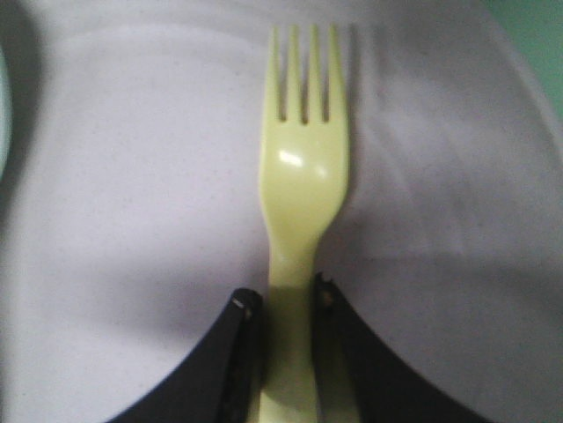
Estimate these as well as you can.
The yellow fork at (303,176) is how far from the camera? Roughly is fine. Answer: The yellow fork at (303,176) appears at a camera distance of 11 cm.
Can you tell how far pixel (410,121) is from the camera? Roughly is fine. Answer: From the lens, pixel (410,121) is about 11 cm away.
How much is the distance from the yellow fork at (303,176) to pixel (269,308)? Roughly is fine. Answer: Straight-line distance, the yellow fork at (303,176) to pixel (269,308): 3 cm.
